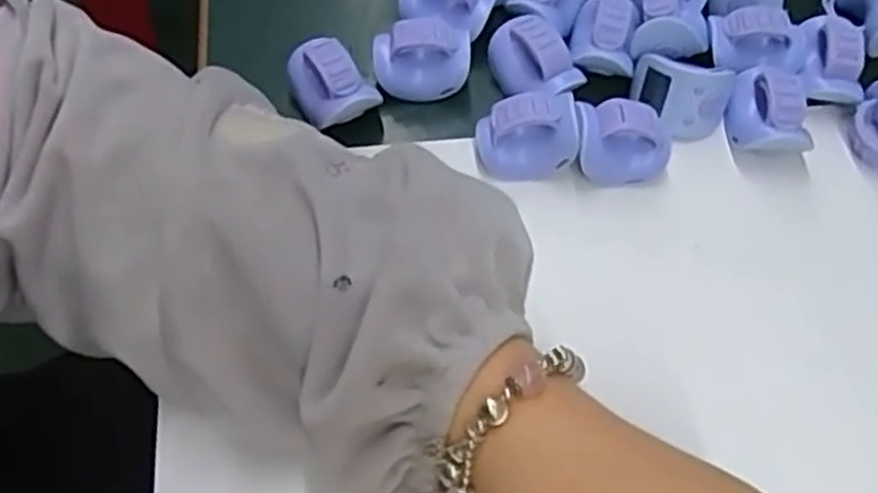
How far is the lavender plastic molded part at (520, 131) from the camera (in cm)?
32.5
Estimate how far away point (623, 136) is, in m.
0.32
